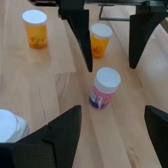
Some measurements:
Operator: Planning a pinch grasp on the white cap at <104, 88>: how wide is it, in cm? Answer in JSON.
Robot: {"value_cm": 3.6}
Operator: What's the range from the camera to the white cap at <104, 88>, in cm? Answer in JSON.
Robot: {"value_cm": 22.2}
